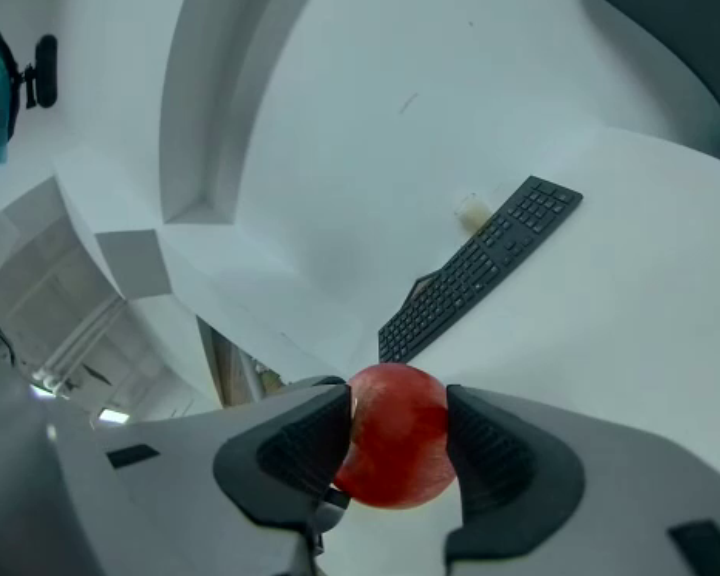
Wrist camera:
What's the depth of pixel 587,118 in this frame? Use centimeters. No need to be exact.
Approximately 23 centimeters.
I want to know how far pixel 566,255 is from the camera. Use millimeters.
Around 217 millimeters.
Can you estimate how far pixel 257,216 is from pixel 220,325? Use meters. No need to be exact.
Somewhere around 0.48 meters.
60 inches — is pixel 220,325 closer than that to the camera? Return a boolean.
true
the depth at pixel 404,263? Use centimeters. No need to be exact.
Depth: 59 centimeters.
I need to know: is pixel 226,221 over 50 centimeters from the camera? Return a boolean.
true
